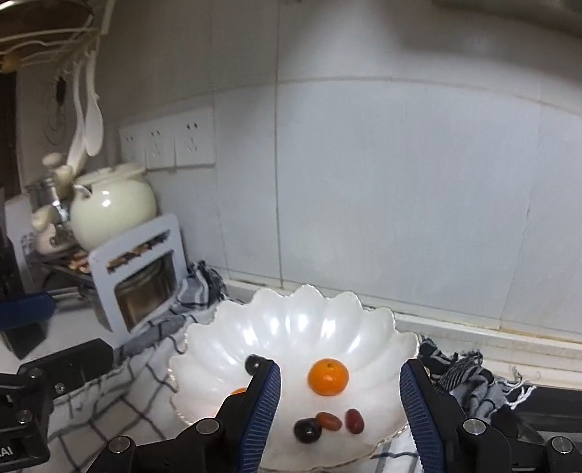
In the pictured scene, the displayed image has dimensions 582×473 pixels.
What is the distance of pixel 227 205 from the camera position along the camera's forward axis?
493 millimetres

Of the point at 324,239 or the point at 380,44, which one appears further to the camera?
the point at 324,239

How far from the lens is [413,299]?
1.335 ft

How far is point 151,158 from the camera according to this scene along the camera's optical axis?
529 mm

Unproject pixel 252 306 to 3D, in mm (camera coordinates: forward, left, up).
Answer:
(429, 55, -96)

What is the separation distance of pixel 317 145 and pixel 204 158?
190 millimetres

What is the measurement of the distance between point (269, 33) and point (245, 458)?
45.7 centimetres

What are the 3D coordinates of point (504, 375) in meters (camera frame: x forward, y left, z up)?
(0.324, -0.291, -0.185)

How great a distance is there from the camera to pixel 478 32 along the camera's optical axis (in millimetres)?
257

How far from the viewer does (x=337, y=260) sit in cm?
44.0

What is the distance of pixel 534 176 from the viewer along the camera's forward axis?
0.925 feet

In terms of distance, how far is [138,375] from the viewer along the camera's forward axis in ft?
1.21

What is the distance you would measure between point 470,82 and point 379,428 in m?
0.39

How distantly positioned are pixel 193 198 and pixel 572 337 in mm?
651

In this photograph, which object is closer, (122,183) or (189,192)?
(122,183)

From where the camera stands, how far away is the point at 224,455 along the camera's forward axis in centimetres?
6.5

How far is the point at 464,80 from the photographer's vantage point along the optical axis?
0.29 metres

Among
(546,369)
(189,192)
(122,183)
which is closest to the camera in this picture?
(546,369)

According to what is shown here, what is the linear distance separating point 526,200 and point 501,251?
7.4cm

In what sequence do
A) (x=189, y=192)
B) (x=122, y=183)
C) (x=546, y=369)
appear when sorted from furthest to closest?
(x=189, y=192), (x=122, y=183), (x=546, y=369)

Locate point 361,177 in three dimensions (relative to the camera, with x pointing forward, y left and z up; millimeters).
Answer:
(385, -86, 76)

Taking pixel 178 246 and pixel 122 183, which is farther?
pixel 178 246

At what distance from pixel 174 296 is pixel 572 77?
0.68 metres
